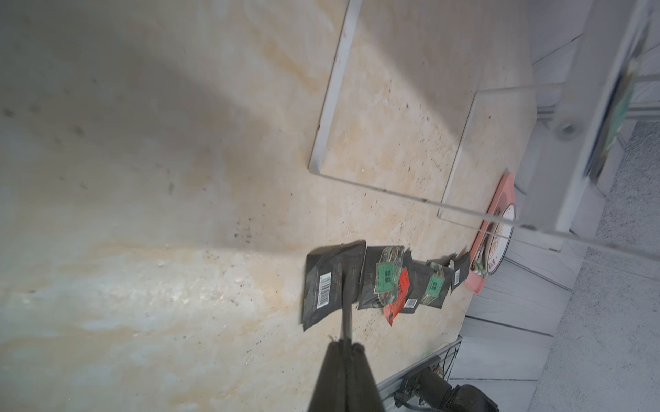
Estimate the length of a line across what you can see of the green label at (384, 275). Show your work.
True size ~ 3.7 cm
Endpoints: (384, 291), (385, 262)
Apparent size = sqrt((385 - 384)**2 + (291 - 262)**2) = 29 px
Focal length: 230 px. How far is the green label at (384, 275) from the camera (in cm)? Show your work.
Distance from the camera = focal length * true size / apparent size = 230 * 3.7 / 29 = 29.3 cm
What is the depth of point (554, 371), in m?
0.62
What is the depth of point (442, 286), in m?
0.45
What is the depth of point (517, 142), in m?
0.62
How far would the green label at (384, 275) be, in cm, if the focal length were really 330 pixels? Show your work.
Distance from the camera = focal length * true size / apparent size = 330 * 3.7 / 29 = 42.1 cm
